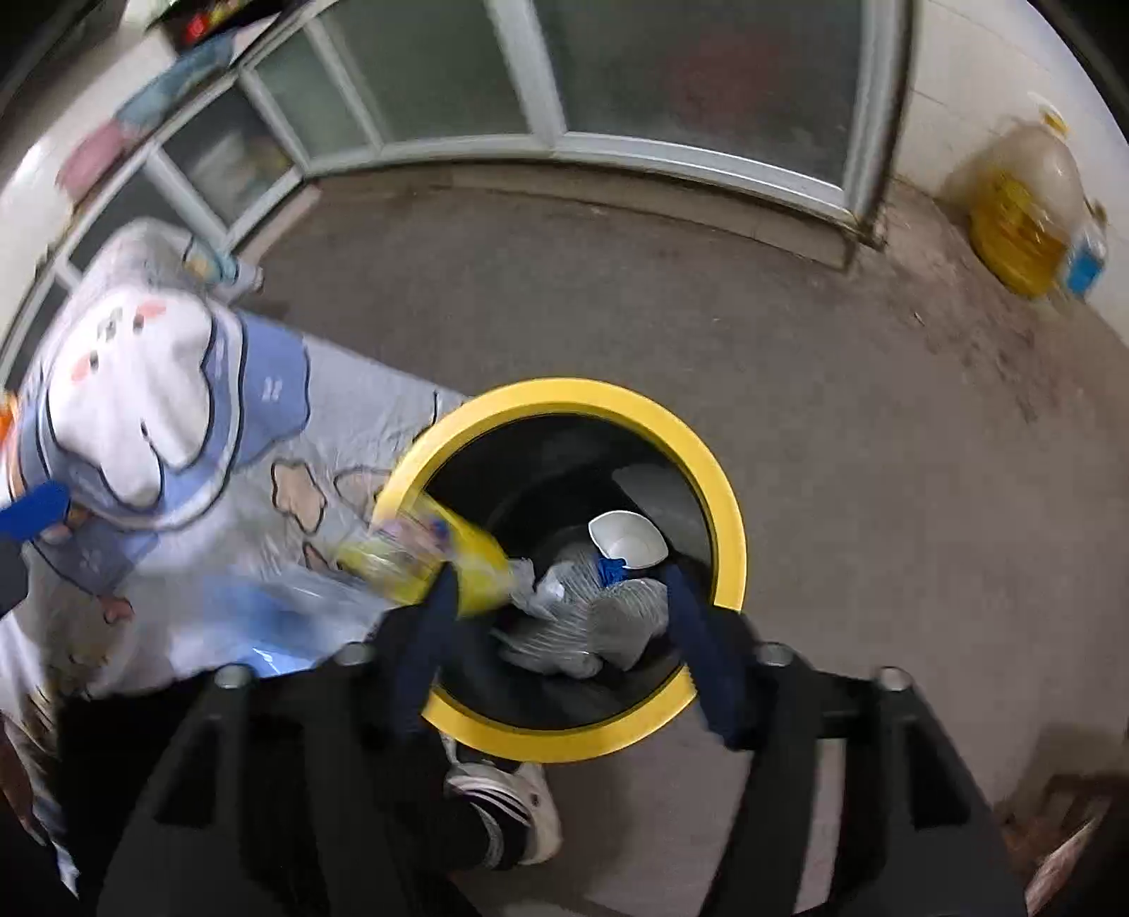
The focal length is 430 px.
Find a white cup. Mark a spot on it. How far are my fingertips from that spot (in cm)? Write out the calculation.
Where the fingertips would meet: at (569, 579), depth ~ 12.9 cm
White cup: at (629, 540), depth ~ 44.0 cm
Ahead = object depth - fingertip depth = 44.0 - 12.9 = 31.1 cm
Right of the fingertips ~ 6.4 cm
Down from the fingertips ~ 4.7 cm
Distance = sqrt(ahead**2 + right**2 + down**2) = sqrt(31.1**2 + 6.4**2 + 4.7**2) = 32.1 cm
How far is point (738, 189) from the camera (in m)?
0.592
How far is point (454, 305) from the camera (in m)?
0.792
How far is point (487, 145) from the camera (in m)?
0.774
